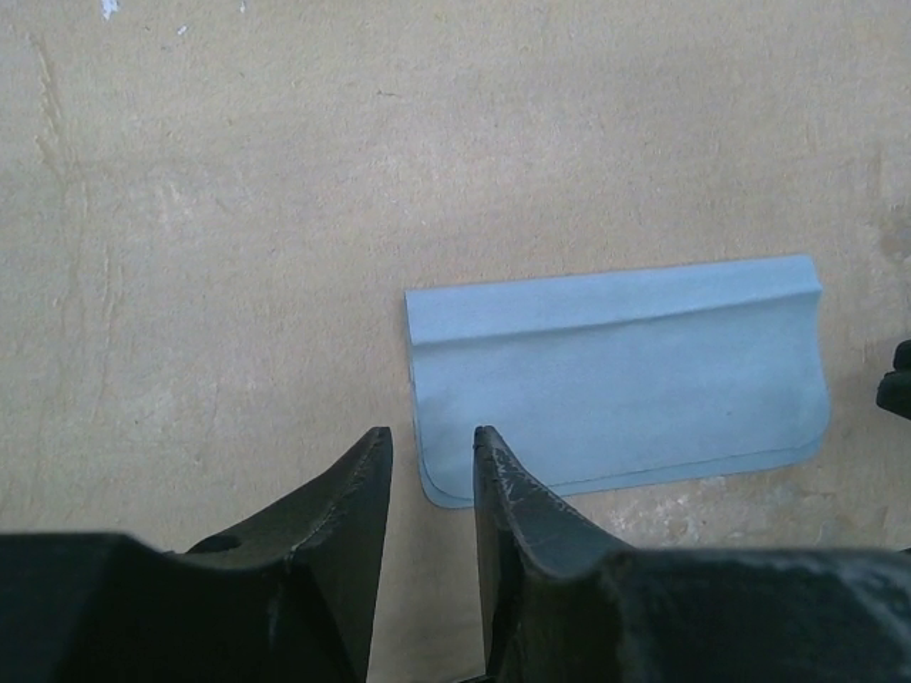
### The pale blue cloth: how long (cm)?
It's about 13.8 centimeters long.

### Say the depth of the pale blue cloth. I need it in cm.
Somewhere near 17.9 centimeters.

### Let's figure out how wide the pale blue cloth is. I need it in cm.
roughly 6.8 centimeters

